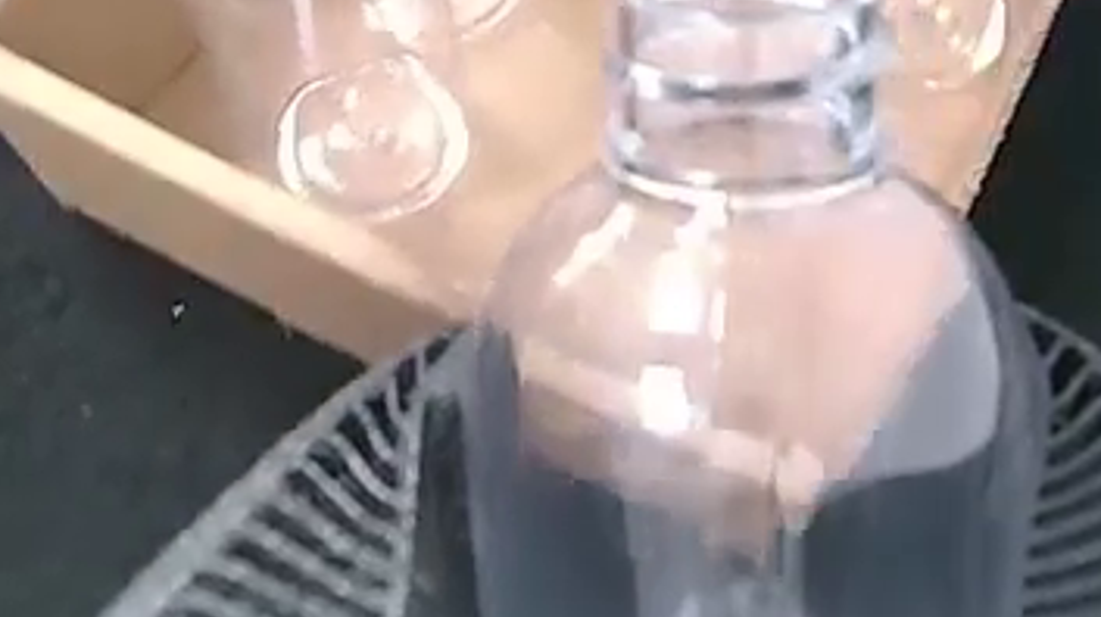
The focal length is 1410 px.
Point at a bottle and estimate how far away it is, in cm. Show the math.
Location: (746, 381)
Edges: (463, 406), (1040, 406)
Size in pixels = 1040 - 463 = 577 px
Real size ≈ 4.4 cm
Distance from the camera = focal length * real size / size in pixels = 1410 * 4.4 / 577 = 10.8 cm
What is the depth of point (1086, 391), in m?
0.113
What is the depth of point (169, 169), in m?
0.214
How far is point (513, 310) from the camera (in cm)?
10.9
